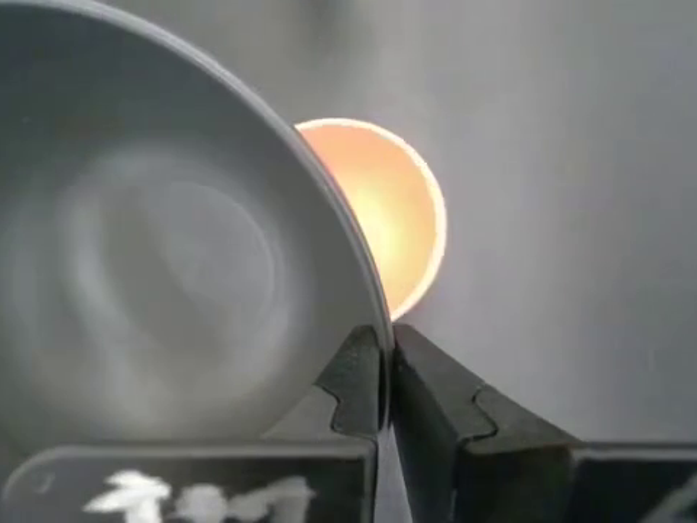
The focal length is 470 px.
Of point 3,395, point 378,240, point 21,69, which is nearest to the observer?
point 21,69

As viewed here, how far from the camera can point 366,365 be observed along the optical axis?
0.081 meters

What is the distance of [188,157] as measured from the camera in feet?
0.453

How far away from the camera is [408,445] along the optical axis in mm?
84

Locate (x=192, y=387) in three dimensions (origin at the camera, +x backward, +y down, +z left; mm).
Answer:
(-155, 42, 52)

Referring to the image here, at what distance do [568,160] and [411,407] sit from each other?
1.220ft

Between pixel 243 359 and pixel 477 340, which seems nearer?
pixel 243 359

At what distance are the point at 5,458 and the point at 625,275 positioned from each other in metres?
0.417

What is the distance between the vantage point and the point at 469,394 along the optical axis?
71mm

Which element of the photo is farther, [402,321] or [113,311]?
[402,321]

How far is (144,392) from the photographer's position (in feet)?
0.506

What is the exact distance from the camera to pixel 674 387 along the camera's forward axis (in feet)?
1.252

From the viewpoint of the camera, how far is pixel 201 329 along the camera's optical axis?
0.512ft

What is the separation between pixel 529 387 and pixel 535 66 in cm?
26.7

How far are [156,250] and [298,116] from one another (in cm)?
27.9

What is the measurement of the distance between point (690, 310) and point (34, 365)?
0.446m

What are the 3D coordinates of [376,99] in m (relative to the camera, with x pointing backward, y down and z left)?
(-0.400, -0.138, -0.024)

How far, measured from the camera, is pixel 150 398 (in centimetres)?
15.4

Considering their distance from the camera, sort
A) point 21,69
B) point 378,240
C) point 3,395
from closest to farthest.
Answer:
1. point 21,69
2. point 3,395
3. point 378,240

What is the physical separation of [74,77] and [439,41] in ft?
1.141

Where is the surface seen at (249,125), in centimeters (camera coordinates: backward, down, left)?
(-11.7, -3.4, 2.5)

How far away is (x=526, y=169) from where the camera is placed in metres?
0.393

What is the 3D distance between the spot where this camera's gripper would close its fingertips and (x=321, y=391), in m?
0.040

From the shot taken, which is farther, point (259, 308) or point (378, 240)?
point (378, 240)

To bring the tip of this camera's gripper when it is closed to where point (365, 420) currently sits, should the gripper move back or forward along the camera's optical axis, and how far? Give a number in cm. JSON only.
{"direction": "back", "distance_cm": 4.7}

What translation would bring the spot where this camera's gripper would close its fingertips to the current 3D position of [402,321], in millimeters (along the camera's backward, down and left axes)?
(-287, 32, -38)

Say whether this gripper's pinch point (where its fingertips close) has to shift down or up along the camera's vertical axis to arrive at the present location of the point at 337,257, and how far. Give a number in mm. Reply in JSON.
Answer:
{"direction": "up", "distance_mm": 20}
